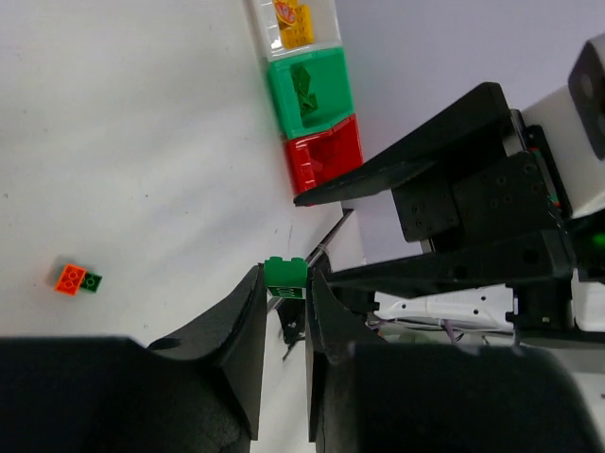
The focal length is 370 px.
The green brick at pixel (285, 274) and the point at (187, 19) are 17 in apart.
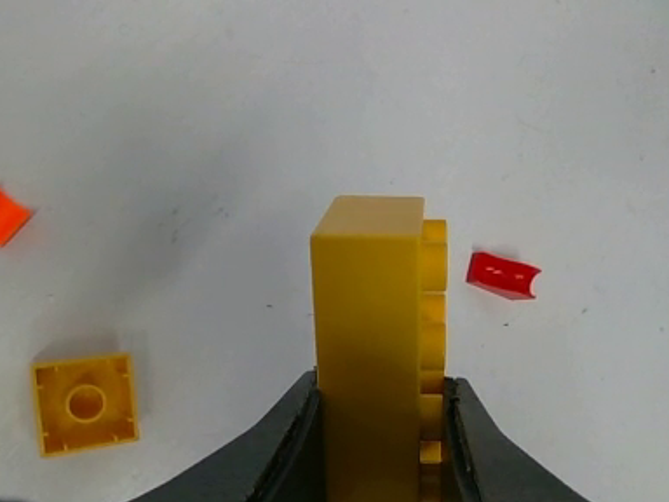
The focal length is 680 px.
The point at (122, 11) and the yellow brick at pixel (368, 323) are 8 in apart.
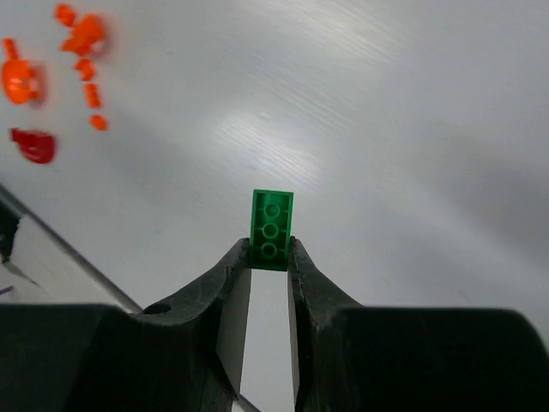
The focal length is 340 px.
The point at (527, 154) and the green three-stud brick at pixel (271, 227) are 7 in apart.
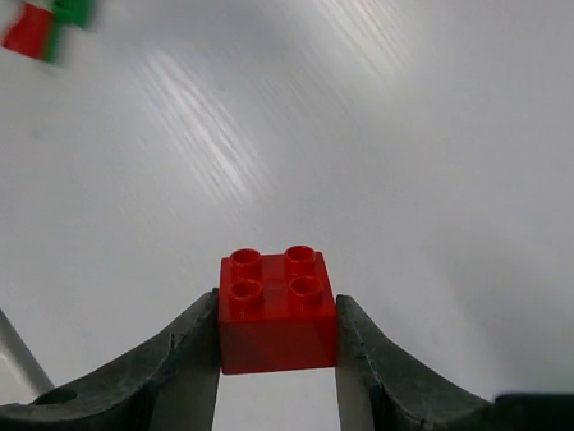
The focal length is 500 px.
The point at (166, 339) and the point at (21, 138) are 12 in apart.
